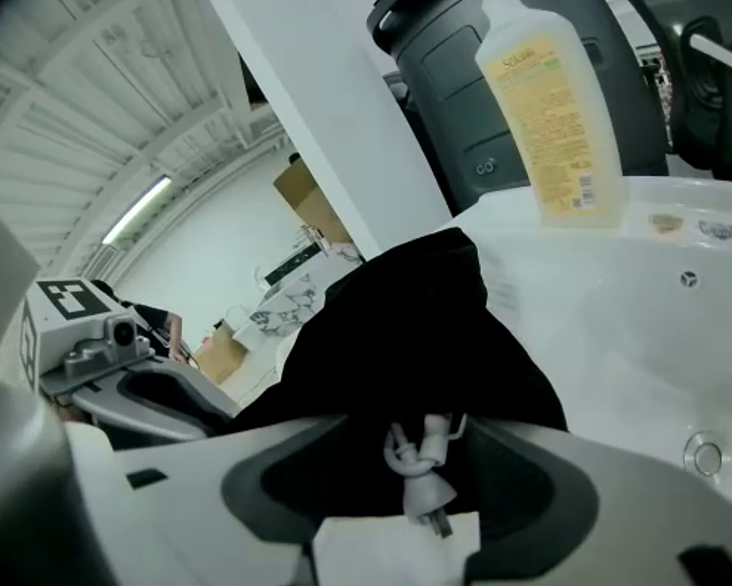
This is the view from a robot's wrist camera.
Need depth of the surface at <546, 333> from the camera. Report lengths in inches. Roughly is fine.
7 inches
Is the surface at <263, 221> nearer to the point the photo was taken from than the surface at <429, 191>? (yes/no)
no
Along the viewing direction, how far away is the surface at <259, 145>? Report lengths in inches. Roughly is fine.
130 inches
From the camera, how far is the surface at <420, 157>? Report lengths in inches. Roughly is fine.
21 inches
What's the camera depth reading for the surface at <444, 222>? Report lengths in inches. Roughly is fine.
24 inches
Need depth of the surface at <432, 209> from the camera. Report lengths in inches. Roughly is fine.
23 inches
